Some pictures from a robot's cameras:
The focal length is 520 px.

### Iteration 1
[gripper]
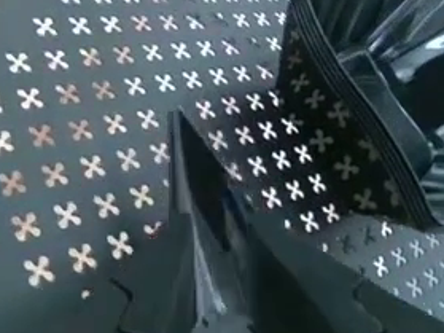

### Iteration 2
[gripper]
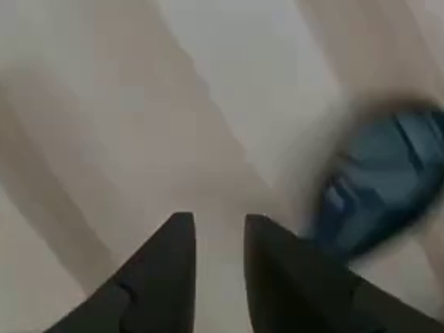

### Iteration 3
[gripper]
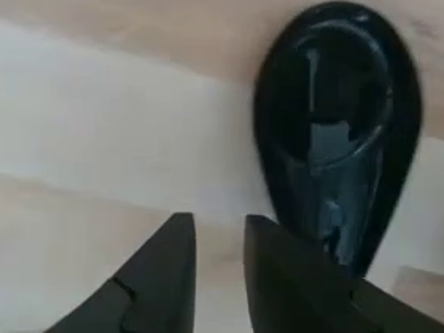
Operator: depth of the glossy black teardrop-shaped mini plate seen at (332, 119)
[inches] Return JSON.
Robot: {"estimate_in": 5.9}
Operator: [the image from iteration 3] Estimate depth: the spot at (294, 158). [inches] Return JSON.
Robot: {"estimate_in": 5.9}
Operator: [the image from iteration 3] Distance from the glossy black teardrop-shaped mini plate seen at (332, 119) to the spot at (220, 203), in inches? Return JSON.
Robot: {"estimate_in": 1.7}
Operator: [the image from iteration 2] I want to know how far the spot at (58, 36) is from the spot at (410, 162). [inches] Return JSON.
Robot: {"estimate_in": 5.5}
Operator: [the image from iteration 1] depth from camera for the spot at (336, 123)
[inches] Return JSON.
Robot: {"estimate_in": 6.8}
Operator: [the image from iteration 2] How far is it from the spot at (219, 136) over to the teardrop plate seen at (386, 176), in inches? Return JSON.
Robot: {"estimate_in": 2.6}
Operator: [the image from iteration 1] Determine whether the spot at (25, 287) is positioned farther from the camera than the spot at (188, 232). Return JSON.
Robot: {"estimate": true}
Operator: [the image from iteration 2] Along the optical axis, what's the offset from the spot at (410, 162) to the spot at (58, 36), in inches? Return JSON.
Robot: {"estimate_in": -1.1}
